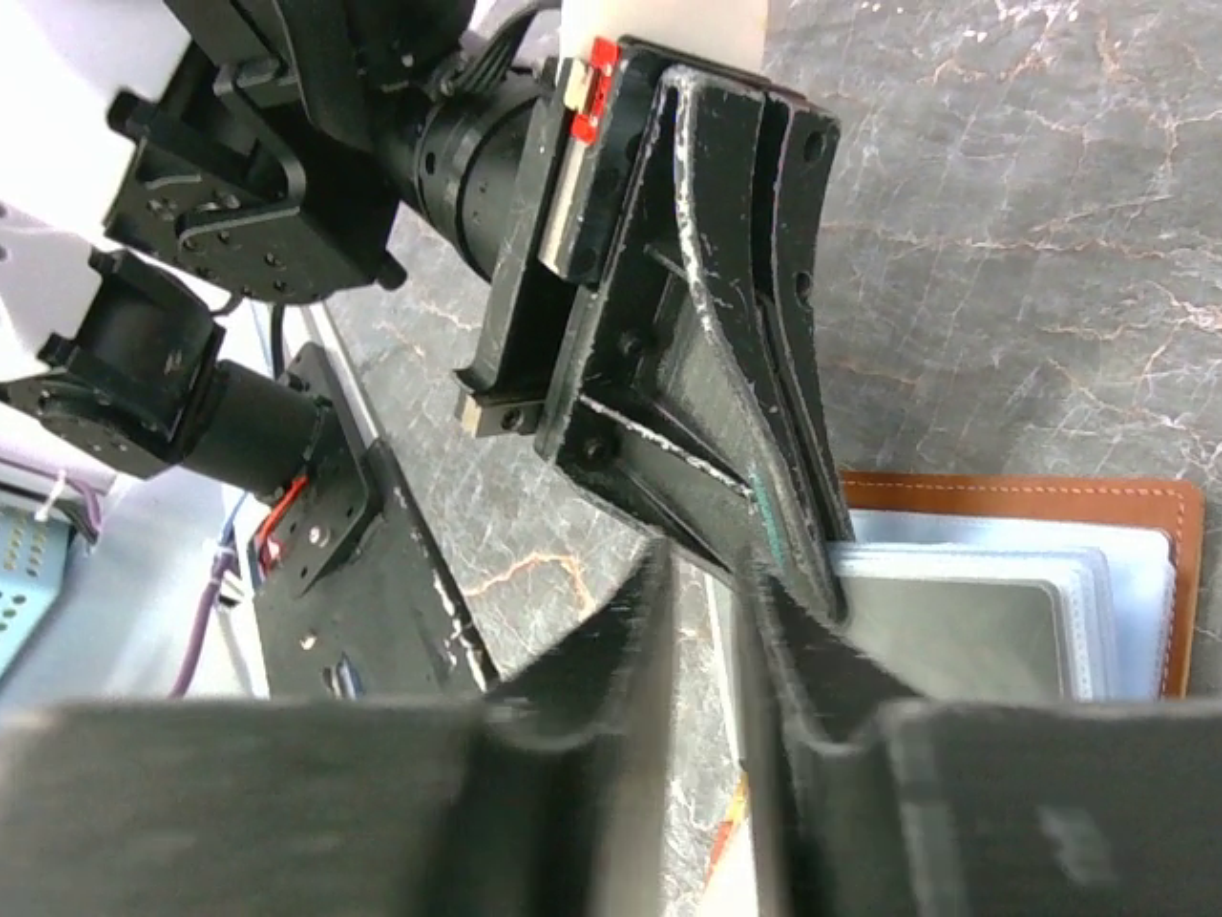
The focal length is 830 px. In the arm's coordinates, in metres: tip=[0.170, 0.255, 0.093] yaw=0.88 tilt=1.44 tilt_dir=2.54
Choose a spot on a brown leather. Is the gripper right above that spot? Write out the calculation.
Brown leather: at (1114, 501)
Spot straight below the gripper: (910, 664)
Gap right in the picture ≈ 0.057 m
Gap up in the picture ≈ 0.028 m
Picture right, in the arm's axes = (cos(yaw), sin(yaw)) = (cos(0.88), sin(0.88)) = (0.637, 0.771)
Picture up, in the arm's axes = (-sin(yaw), cos(yaw)) = (-0.771, 0.637)
Move = gap right · picture right + gap up · picture up = 0.057 · (0.637, 0.771) + 0.028 · (-0.771, 0.637) = (0.015, 0.062) m
Target = tip + move = (0.170, 0.255) + (0.015, 0.062) = (0.185, 0.317) m
Distance to move = √(0.015² + 0.062²) = 0.064 m
Lined up (within 0.02 m)? 0.064 ≥ 0.02, so no
